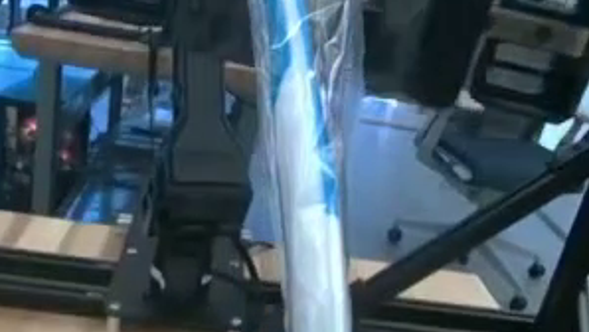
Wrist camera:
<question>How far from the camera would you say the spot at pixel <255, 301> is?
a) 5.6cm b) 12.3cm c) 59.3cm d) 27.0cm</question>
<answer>c)</answer>
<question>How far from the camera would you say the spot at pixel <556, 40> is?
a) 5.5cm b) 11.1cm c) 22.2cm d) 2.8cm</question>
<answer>c)</answer>
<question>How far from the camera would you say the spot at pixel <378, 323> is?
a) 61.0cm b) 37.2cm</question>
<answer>a)</answer>
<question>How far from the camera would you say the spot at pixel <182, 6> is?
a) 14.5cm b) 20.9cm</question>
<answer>b)</answer>
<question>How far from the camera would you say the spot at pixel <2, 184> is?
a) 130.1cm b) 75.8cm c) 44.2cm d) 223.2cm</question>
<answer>d)</answer>
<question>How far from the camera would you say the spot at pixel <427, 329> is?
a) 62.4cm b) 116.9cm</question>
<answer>a)</answer>
